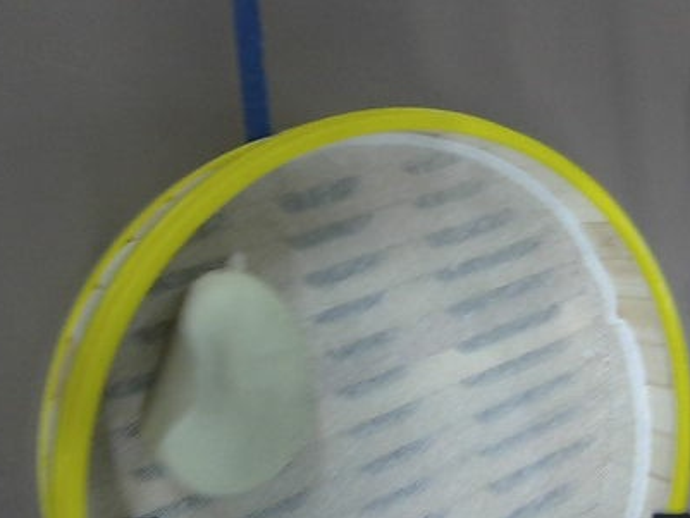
The camera sees point 154,468 at a depth of 25.1 cm.
Given point 482,178 and point 169,355, the farther one from the lens is point 482,178.
A string stretched from point 30,81 to point 482,178 would measure 15.5 cm.
The z-distance from the camera to point 530,336 is 30.7 cm.
Comparing point 212,203 and point 298,215, the smaller distance from the camera belongs to point 212,203.
Between point 298,215 and point 154,468, the distance is 9.3 cm.
In this image, the depth of point 30,81 is roughly 25.3 cm.
